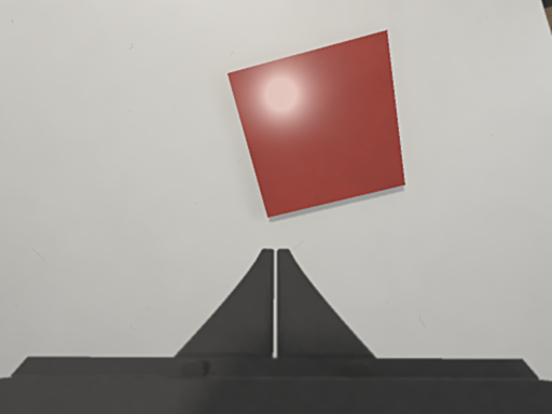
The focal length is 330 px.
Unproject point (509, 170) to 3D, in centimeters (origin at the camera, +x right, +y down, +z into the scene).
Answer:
(16.9, -2.6, 23.8)

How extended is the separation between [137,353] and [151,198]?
5.78 inches

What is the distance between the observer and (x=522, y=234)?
256 mm

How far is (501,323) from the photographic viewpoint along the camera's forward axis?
0.939 ft

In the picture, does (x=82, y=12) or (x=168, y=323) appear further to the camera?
(x=168, y=323)

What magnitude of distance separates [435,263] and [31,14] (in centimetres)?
32.6

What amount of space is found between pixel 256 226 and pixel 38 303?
193mm

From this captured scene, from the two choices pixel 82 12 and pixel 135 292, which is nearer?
pixel 82 12

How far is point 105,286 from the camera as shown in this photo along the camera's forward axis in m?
0.267

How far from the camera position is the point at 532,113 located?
22.5cm

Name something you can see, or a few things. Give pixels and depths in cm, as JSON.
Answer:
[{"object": "tile", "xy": [321, 124], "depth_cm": 21.7}]

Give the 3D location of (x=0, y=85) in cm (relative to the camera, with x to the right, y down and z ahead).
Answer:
(-17.8, -7.8, 21.3)

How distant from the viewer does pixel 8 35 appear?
0.203m

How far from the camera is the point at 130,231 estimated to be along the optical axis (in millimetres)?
250

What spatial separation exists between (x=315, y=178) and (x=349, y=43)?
86 mm

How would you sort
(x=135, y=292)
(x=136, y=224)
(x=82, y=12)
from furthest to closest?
(x=135, y=292) > (x=136, y=224) > (x=82, y=12)

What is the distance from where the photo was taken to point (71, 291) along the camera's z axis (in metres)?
0.268

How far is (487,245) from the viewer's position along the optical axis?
0.259 meters
